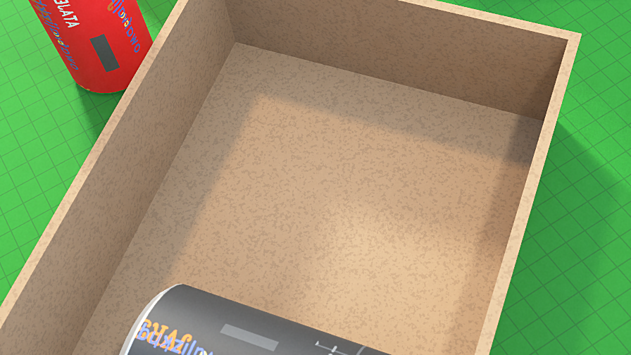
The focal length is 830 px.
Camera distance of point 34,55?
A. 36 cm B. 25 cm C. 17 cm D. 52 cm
D
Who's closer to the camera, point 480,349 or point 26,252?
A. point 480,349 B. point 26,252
A
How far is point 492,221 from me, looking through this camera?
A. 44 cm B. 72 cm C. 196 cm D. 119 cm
A
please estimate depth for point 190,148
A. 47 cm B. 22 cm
A
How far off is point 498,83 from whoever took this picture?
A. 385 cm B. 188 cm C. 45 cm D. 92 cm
C
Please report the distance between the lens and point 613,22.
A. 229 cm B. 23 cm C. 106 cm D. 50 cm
D
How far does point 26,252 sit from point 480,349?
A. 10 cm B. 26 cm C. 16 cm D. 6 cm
B
